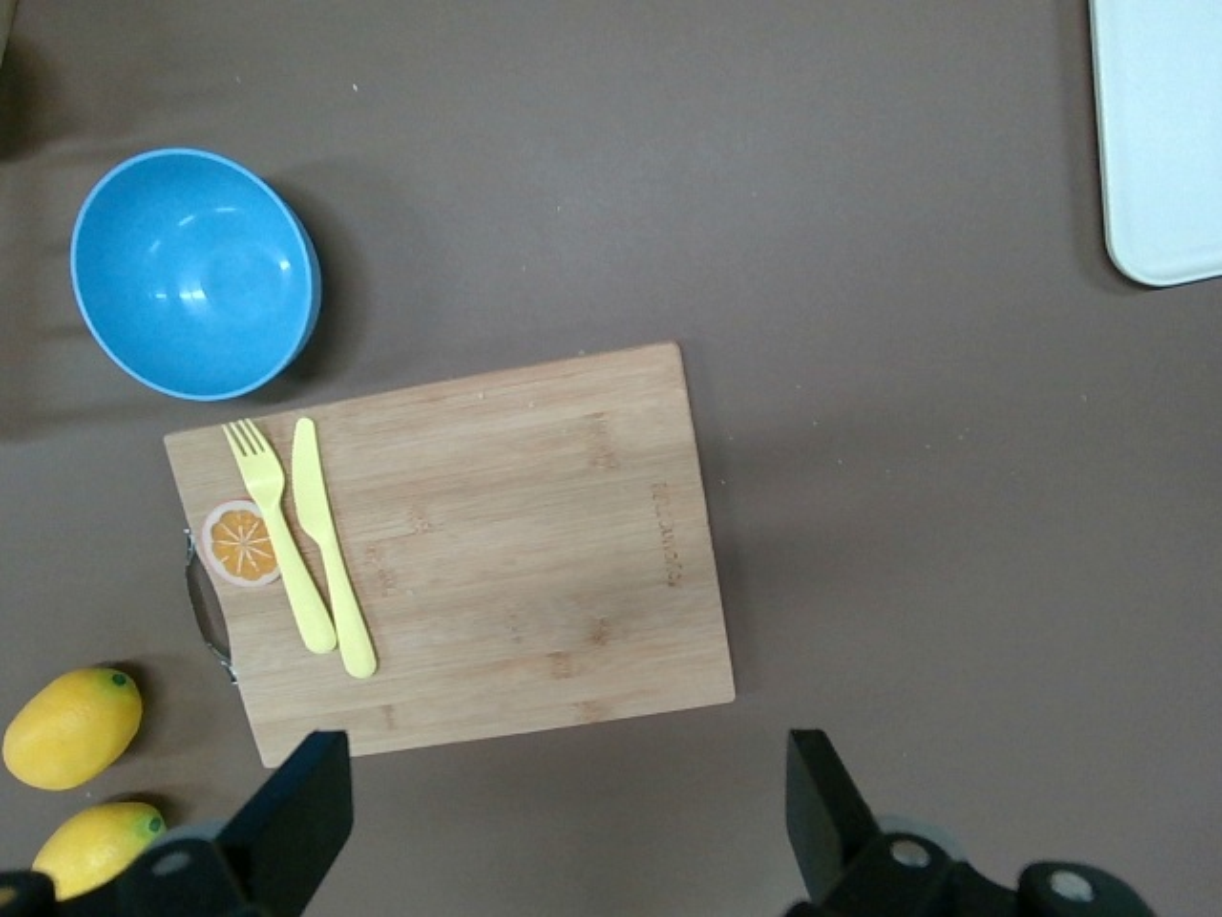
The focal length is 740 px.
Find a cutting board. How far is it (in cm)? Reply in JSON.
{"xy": [478, 547], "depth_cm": 46.8}
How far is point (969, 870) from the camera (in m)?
0.105
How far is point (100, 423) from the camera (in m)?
0.476
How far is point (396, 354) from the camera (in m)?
0.461
